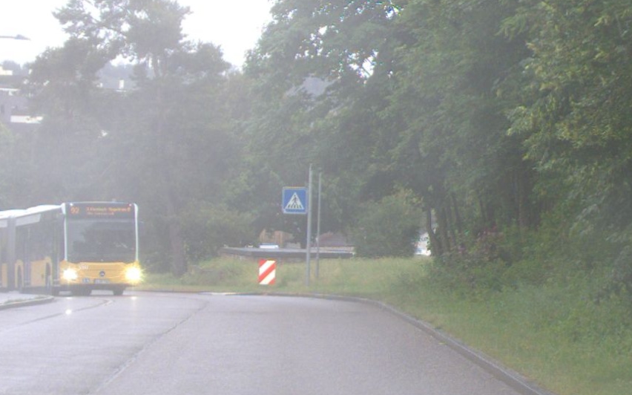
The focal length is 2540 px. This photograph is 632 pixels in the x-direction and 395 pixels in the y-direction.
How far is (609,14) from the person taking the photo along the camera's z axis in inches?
793

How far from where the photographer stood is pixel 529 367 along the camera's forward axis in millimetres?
23674

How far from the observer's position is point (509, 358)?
84.2 ft

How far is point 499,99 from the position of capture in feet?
133

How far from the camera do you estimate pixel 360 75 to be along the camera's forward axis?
63360 millimetres

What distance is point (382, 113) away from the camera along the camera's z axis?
64968 mm
